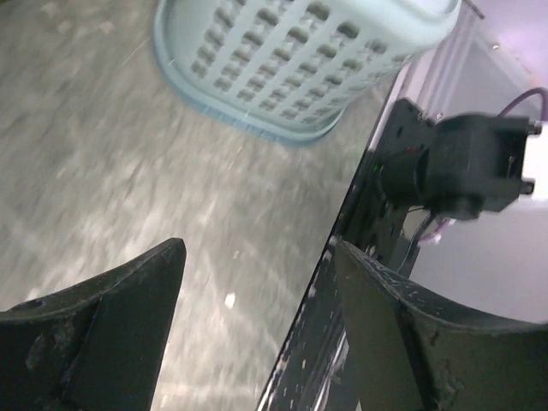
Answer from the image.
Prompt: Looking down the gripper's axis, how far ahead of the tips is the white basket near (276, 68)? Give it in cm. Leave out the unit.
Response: 15.8

